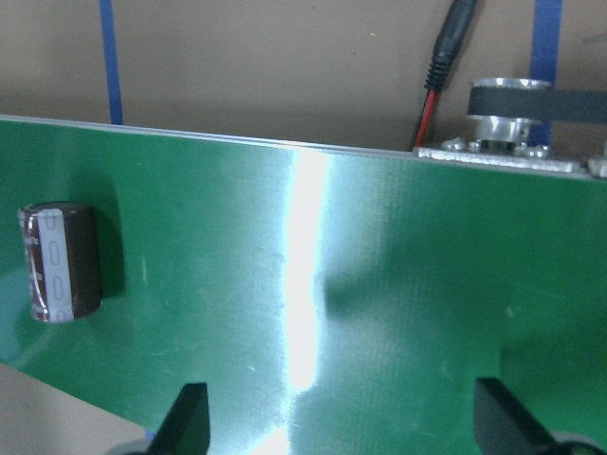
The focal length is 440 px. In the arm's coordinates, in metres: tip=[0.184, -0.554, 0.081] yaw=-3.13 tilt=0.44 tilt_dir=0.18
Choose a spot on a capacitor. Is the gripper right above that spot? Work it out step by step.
Capacitor: at (60, 239)
Where the gripper would land: (349, 374)
Offset right in the image ≈ -0.127 m
Offset up in the image ≈ 0.048 m
Image right, in the arm's axes = (cos(yaw), sin(yaw)) = (cos(-3.13), sin(-3.13)) = (-1.000, -0.012)
Image up, in the arm's axes = (-sin(yaw), cos(yaw)) = (0.012, -1.000)
Move = offset right × image right + offset up × image up = -0.127 × (-1.000, -0.012) + 0.048 × (0.012, -1.000) = (0.128, -0.046) m
New position = tip + move = (0.184, -0.554) + (0.128, -0.046) = (0.312, -0.600) m
Distance to move = √(0.128² + (-0.046)²) = 0.136 m
Lined up (within 0.02 m)? 0.136 ≥ 0.02, so no
